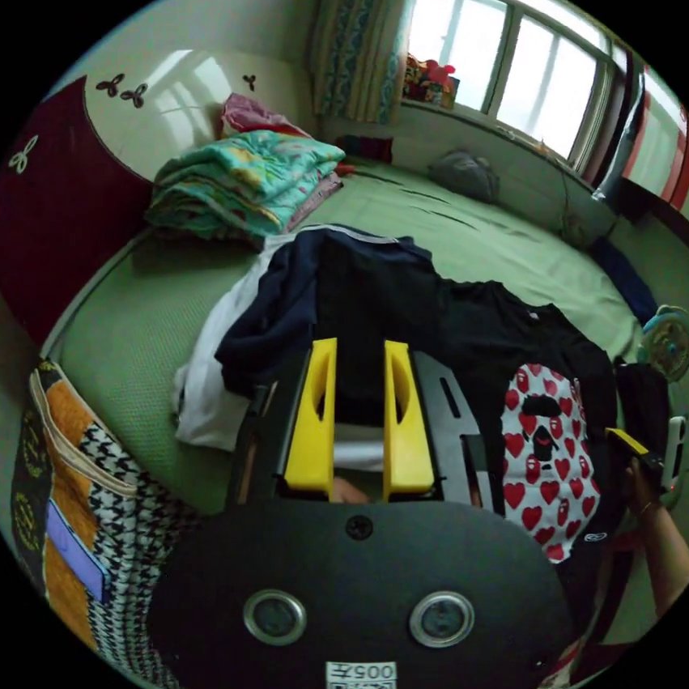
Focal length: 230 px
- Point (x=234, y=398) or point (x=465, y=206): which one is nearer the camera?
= point (x=234, y=398)
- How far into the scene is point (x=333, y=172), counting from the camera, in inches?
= 35
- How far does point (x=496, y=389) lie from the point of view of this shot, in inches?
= 14
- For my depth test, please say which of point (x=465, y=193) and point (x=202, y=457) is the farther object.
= point (x=465, y=193)
